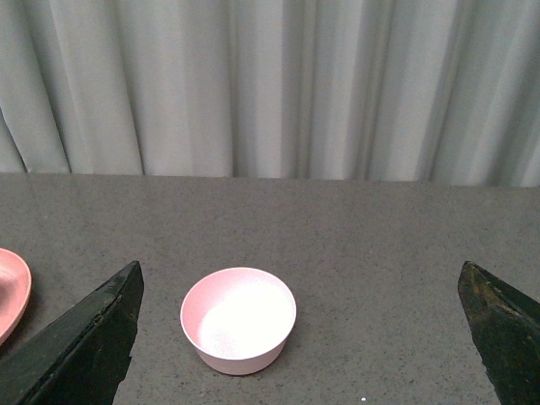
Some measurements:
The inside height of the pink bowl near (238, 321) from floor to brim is 37 millimeters.
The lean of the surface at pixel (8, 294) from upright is 78°.
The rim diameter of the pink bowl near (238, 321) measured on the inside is 115 millimeters.
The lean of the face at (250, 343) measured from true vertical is 87°.
